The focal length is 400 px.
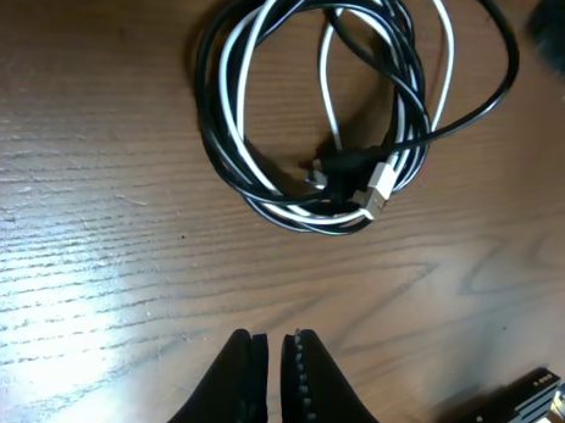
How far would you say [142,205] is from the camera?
0.570 ft

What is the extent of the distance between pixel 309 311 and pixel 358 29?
0.165 meters

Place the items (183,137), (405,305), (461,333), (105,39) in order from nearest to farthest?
(105,39) < (183,137) < (405,305) < (461,333)

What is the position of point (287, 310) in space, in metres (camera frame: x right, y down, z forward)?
(0.003, 0.060, 0.240)

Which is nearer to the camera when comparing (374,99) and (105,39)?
(105,39)

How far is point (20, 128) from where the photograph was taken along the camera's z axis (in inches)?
5.56

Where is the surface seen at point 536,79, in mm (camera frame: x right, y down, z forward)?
(188, -98, 296)

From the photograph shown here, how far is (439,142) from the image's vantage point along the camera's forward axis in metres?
0.262

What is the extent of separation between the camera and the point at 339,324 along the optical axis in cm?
27.1

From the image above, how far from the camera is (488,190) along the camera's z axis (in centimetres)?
31.1

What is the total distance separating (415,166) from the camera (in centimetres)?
22.8

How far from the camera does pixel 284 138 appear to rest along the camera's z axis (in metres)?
0.200

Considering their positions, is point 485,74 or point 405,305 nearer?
point 485,74

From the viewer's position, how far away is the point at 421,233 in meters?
0.284

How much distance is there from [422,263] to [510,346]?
0.747 ft

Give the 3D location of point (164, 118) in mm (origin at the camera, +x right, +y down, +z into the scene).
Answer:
(-50, -39, 166)

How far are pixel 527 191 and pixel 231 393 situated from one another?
358mm

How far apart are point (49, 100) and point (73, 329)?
0.100 m

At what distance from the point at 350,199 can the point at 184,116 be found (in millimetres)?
95

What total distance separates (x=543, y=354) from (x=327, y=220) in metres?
0.451

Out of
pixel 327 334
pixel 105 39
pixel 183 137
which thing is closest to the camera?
pixel 105 39

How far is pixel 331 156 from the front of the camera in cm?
21.1

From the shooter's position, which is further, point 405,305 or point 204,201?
point 405,305
